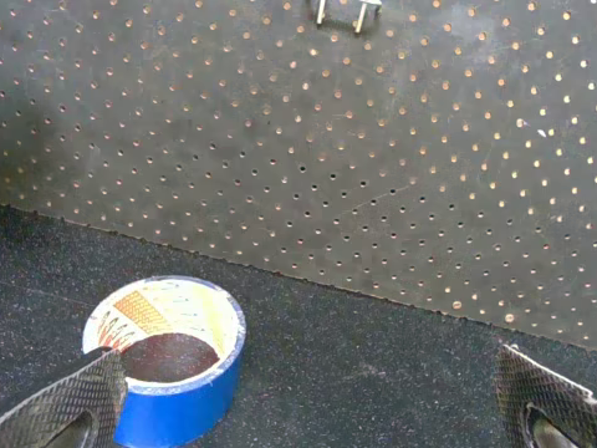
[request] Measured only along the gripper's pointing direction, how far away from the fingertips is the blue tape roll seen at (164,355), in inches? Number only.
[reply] 5.0
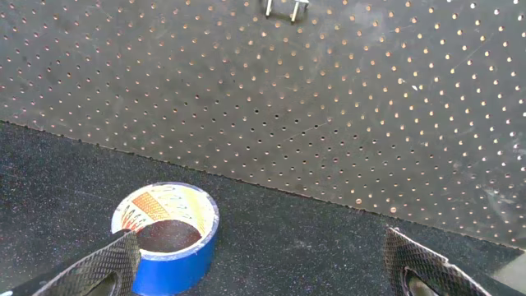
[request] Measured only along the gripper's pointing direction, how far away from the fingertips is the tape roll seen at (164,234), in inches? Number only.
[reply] 5.0
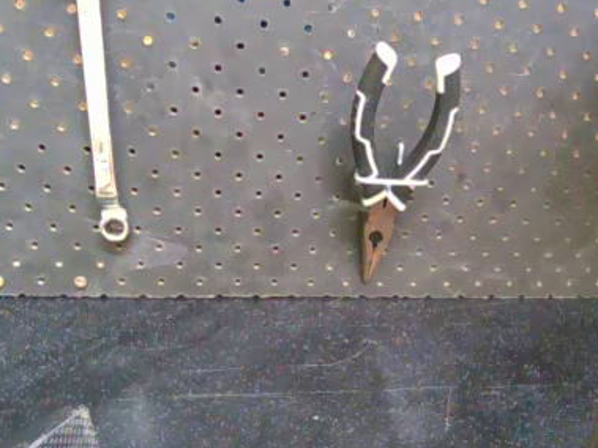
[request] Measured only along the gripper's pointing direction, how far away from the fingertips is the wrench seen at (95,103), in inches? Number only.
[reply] 8.7
